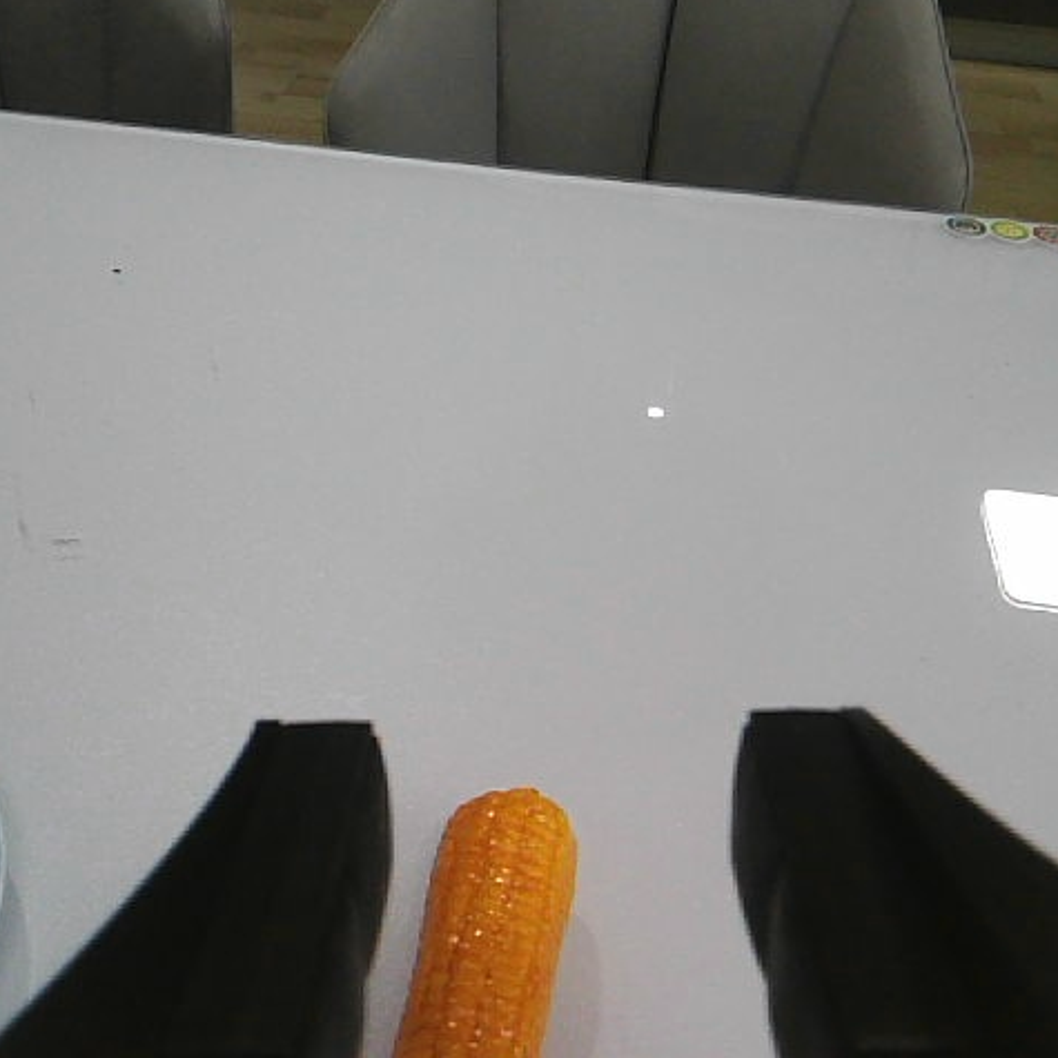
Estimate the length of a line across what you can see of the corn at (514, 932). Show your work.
Actual size ≈ 4.0 cm
Endpoints: (427, 914), (562, 943)
Size in pixels = √((562 - 427)² + (943 - 914)²) = 138 px
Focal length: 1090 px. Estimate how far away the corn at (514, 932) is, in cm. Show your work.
Depth = focal length · actual size / size in pixels = 1090 · 4.0 / 138 = 31.6 cm
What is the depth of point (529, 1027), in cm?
30.3
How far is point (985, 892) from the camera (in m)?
0.08
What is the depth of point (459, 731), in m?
0.41
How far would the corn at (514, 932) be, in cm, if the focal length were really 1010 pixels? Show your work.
Depth = focal length · actual size / size in pixels = 1010 · 4.0 / 138 = 29.3 cm
